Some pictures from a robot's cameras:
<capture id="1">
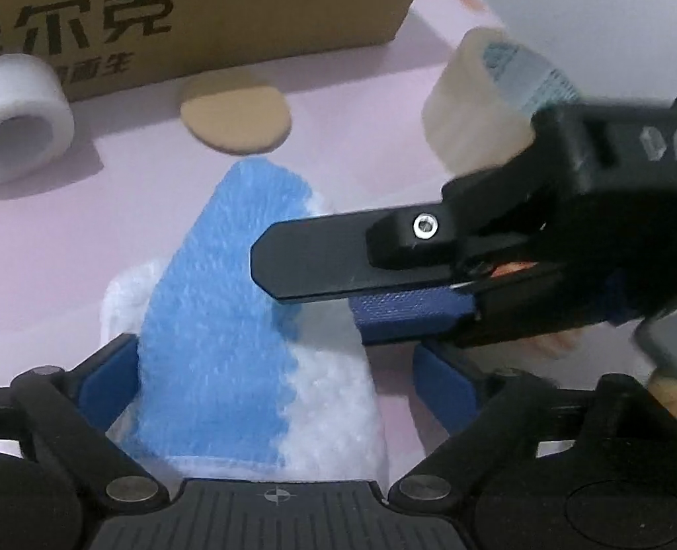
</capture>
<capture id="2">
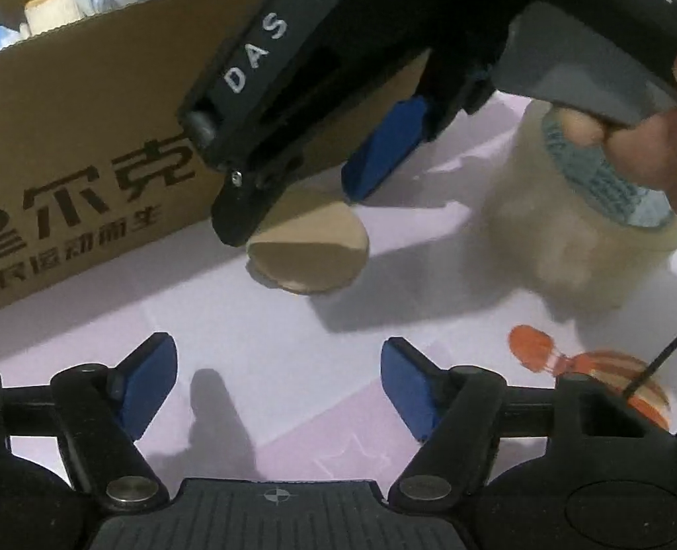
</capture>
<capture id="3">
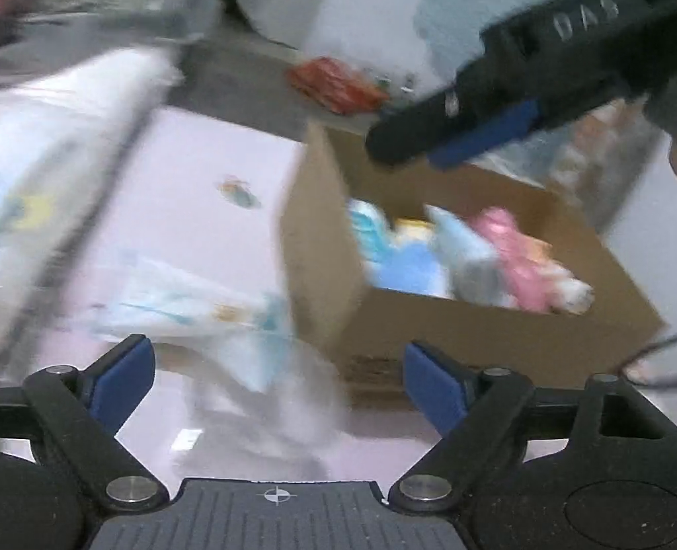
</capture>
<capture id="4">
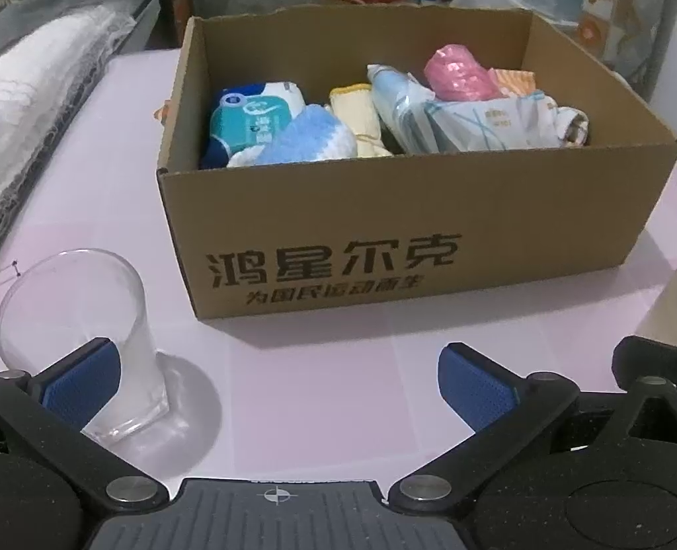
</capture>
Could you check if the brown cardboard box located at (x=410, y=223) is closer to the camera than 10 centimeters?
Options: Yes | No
No

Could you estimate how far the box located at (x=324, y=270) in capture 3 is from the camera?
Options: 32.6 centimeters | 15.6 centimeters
32.6 centimeters

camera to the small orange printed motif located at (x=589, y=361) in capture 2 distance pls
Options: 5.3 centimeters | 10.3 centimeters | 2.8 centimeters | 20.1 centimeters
20.1 centimeters

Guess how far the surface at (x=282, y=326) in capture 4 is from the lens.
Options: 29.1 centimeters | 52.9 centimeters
29.1 centimeters

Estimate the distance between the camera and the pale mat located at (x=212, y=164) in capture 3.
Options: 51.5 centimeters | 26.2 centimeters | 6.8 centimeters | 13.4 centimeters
51.5 centimeters

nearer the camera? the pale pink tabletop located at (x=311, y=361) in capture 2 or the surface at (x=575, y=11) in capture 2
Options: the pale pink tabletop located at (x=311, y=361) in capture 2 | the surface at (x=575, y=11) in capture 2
the surface at (x=575, y=11) in capture 2

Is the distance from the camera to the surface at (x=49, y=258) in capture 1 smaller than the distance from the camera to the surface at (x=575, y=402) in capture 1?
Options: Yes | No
No

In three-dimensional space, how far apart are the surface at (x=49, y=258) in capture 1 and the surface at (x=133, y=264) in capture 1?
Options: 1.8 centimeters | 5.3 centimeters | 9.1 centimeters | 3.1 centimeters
3.1 centimeters

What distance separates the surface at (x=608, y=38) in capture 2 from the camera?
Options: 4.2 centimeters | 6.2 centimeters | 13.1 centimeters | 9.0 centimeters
9.0 centimeters

